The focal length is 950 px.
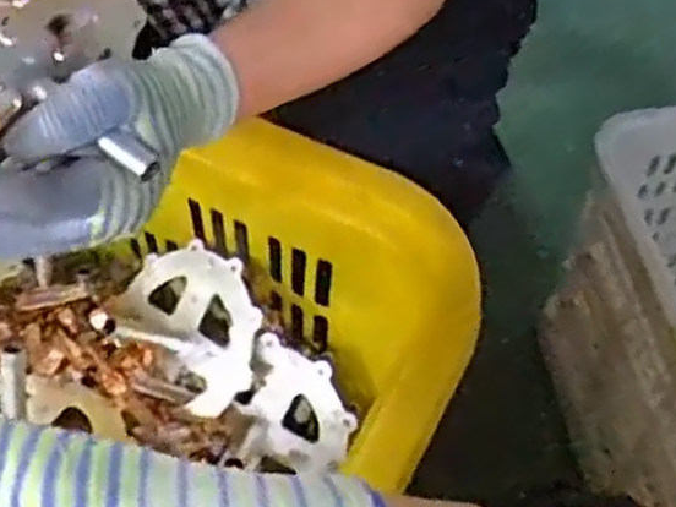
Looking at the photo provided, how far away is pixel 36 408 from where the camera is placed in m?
0.60

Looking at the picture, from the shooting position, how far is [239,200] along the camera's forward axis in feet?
2.01

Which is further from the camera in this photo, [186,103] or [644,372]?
[644,372]

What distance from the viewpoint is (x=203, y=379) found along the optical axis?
2.094 ft

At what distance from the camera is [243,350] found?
2.056 ft

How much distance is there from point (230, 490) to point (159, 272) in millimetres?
416

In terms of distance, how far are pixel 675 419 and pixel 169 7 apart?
477 millimetres

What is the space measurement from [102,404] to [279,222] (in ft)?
0.54

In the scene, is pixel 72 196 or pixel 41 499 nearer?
pixel 41 499

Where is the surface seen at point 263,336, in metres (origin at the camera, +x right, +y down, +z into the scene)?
(-0.051, 0.057, 0.649)

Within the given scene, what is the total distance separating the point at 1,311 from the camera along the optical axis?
688 millimetres

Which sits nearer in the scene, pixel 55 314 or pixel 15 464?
pixel 15 464

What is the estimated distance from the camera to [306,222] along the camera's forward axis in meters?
0.60

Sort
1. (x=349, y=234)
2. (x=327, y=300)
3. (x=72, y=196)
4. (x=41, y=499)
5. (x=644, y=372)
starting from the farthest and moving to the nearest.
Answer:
(x=644, y=372)
(x=327, y=300)
(x=349, y=234)
(x=72, y=196)
(x=41, y=499)

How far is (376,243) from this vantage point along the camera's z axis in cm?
57.1

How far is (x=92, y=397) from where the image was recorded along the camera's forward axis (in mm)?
614

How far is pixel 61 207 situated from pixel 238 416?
0.26 meters

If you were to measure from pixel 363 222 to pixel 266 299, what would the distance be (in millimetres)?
136

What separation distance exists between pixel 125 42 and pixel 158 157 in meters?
0.08

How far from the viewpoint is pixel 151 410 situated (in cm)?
63.8

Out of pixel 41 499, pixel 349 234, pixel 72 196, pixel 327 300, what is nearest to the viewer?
pixel 41 499

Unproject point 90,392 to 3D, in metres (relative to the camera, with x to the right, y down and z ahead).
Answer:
(-0.162, 0.091, 0.620)

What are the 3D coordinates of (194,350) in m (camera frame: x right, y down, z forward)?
(-0.097, 0.066, 0.643)
